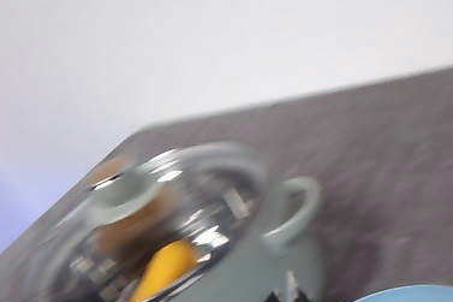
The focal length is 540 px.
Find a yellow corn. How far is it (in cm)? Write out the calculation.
Location: (165, 267)
Edge pixels: (137, 286), (194, 248)
Span in pixels = √((194 − 137)² + (286 − 248)²) = 69 px
True span ≈ 6.3 cm
Depth = focal length × true span / span in pixels = 540 × 6.3 / 69 = 49.3 cm
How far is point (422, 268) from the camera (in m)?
0.483
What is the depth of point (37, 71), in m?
1.113
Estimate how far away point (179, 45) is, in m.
0.950
